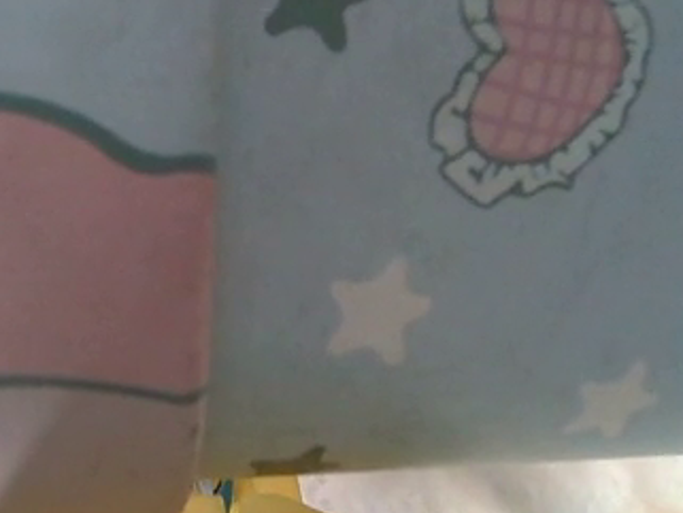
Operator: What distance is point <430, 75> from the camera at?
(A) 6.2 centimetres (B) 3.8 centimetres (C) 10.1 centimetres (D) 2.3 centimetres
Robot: A
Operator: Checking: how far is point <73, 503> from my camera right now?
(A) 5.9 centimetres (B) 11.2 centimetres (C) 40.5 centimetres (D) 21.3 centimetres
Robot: A
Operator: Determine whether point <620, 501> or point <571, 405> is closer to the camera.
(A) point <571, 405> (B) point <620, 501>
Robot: A
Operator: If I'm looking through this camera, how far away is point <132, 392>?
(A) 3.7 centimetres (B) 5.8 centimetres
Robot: B
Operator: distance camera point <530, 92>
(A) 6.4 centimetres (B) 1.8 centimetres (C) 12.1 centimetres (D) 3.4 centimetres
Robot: A
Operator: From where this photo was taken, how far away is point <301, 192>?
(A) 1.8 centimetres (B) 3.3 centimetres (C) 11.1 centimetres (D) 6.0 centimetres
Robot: D
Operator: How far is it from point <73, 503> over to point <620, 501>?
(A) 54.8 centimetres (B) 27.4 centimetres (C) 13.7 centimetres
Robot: C
